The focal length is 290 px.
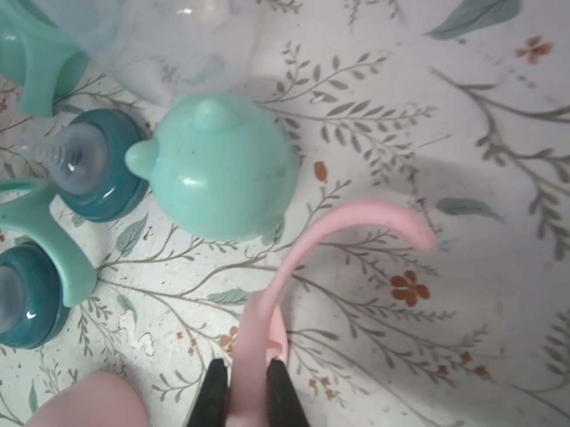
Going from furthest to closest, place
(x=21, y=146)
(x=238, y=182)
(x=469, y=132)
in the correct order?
(x=21, y=146) > (x=469, y=132) > (x=238, y=182)

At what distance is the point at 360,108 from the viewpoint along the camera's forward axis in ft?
0.48

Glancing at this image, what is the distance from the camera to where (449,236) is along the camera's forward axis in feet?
0.44

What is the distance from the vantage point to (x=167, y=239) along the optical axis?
0.550ft

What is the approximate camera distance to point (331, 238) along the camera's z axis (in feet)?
0.47

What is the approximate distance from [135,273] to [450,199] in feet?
0.56

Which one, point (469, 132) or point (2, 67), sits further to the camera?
point (2, 67)

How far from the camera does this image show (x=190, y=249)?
0.535ft

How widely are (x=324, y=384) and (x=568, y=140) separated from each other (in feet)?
0.45

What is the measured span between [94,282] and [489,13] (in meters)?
0.24

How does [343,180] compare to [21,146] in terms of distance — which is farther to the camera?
[21,146]

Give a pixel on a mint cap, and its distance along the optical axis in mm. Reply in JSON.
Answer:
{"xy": [222, 169], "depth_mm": 111}

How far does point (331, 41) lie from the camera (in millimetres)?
151

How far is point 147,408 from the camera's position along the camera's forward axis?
0.534 feet

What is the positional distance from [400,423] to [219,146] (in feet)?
0.44

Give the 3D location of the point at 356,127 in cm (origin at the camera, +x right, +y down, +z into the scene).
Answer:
(3.3, -3.8, 14.5)

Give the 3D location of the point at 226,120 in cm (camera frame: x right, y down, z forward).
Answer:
(-2.2, -3.2, 10.7)

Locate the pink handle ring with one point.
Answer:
(354,219)

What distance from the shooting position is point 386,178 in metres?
0.14
